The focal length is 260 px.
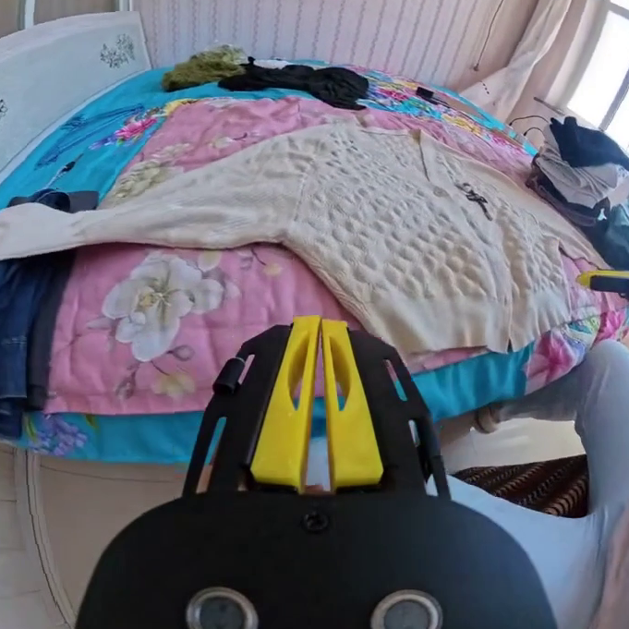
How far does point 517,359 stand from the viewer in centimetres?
30.6

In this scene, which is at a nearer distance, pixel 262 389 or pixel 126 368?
pixel 262 389

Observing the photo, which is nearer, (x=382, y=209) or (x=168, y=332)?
(x=168, y=332)

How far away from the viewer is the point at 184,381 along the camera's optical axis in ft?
0.71

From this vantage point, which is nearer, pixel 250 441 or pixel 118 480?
pixel 250 441

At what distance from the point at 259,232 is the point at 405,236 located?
18.6 cm

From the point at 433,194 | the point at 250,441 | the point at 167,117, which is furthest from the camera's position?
the point at 167,117

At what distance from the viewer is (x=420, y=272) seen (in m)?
0.29

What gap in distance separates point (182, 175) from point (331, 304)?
1.032 feet

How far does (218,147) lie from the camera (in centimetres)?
41.4

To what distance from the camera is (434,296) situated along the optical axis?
28.2 centimetres

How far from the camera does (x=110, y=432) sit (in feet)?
0.68

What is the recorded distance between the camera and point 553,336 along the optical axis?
1.008 ft

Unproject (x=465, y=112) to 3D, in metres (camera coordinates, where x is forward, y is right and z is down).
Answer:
(1.010, 0.804, -1.105)

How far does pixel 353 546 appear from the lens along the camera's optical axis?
0.130ft

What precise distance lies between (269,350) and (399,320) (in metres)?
0.19

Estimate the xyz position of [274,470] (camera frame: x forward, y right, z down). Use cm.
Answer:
(6.1, -1.1, 4.1)

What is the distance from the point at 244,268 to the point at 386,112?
760 millimetres

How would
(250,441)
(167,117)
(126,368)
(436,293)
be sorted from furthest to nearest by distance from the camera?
(167,117)
(436,293)
(126,368)
(250,441)

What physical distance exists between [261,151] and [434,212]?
0.31 meters

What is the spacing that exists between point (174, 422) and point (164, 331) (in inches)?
3.49

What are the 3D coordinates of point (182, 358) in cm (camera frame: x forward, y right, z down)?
(22.0, -12.2, 4.0)

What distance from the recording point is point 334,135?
1.553 feet
